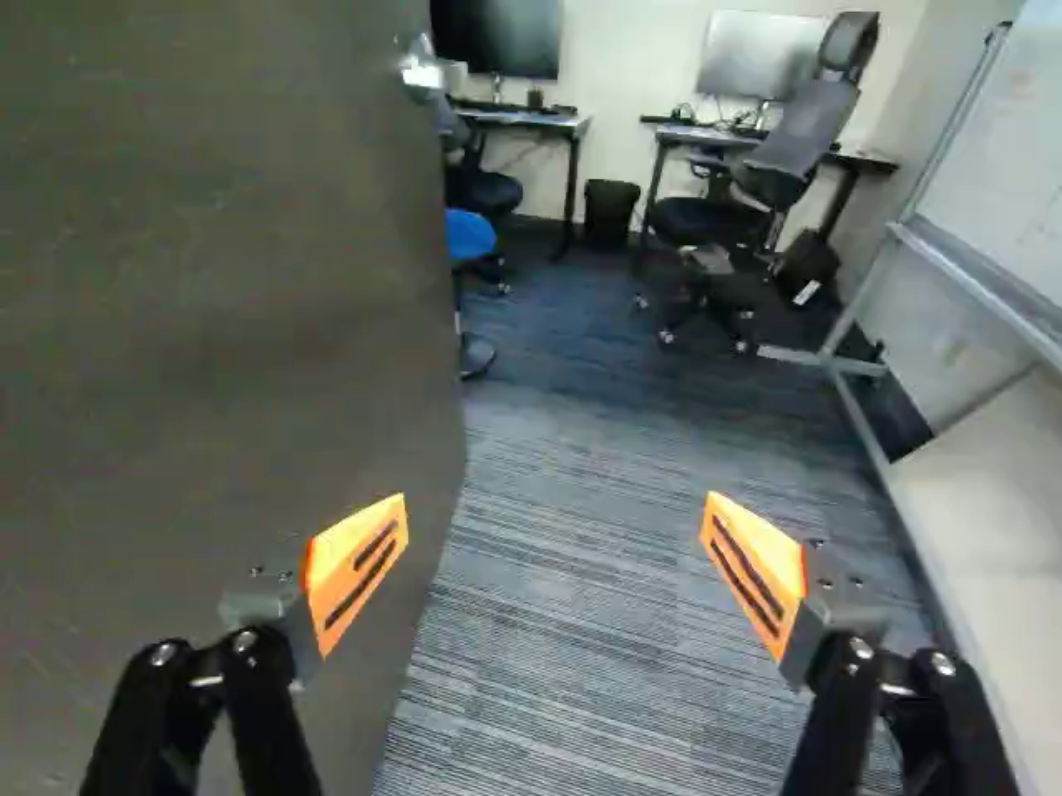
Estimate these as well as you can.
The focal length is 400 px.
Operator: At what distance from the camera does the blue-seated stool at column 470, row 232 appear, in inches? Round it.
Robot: 51
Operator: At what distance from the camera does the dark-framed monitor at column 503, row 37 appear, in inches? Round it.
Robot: 88
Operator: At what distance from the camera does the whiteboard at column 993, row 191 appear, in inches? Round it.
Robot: 40
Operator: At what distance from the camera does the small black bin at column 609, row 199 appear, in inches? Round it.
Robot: 103
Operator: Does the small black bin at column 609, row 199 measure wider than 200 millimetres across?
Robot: yes
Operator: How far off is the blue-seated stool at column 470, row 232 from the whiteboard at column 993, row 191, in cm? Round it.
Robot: 147
